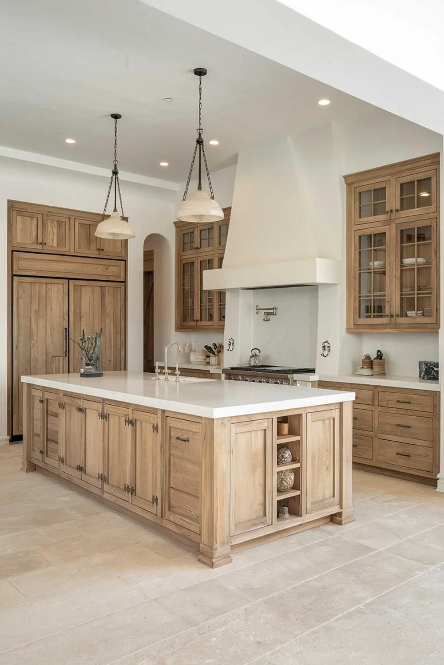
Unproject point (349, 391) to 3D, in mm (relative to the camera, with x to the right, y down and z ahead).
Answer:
(1218, 563, 5426)

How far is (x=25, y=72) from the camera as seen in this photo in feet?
14.4

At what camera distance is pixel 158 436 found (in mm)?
3557

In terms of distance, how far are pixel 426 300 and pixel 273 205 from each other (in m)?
2.01

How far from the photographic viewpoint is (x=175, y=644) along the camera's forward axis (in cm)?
233

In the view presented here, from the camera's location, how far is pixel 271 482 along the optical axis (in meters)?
3.39

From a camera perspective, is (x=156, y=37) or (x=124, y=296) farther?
(x=124, y=296)

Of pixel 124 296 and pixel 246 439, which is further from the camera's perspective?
pixel 124 296

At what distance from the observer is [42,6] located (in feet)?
11.4

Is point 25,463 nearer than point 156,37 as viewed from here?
No

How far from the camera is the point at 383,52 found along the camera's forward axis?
9.44 ft

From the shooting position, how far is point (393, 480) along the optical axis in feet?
16.4

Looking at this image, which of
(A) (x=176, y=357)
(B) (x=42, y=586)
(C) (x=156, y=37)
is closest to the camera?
(B) (x=42, y=586)

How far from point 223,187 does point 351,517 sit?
4724 millimetres

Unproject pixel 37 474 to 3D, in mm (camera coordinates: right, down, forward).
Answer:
(-1697, 1309, 5215)

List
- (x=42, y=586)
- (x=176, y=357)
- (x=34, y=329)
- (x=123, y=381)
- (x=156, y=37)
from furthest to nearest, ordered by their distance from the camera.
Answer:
1. (x=176, y=357)
2. (x=34, y=329)
3. (x=123, y=381)
4. (x=156, y=37)
5. (x=42, y=586)

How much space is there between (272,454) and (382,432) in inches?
81.8

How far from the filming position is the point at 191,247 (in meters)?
7.93

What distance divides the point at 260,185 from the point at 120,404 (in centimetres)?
339

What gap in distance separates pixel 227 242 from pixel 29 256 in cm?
242

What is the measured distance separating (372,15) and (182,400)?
2.29 m

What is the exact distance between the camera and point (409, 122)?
512 cm

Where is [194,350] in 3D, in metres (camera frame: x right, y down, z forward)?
(-0.40, 0.27, 8.21)
